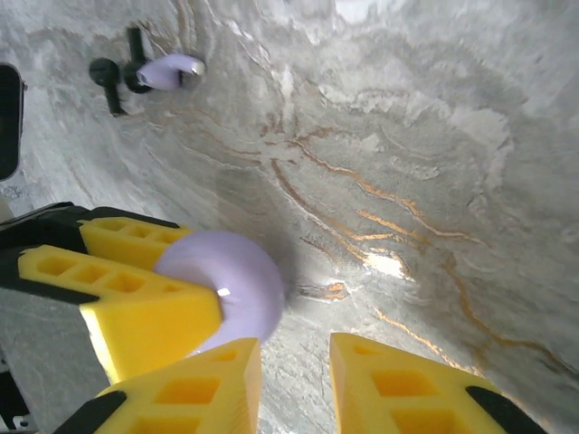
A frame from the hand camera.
Are you pointing at the lilac earbud located at column 157, row 74 closely enough that the miss is under 5 centimetres? Yes or no?
=> no
How much does the wrist need to advance for the fingertips to be even with the lilac earbud located at column 157, row 74?
=> 8.9 centimetres
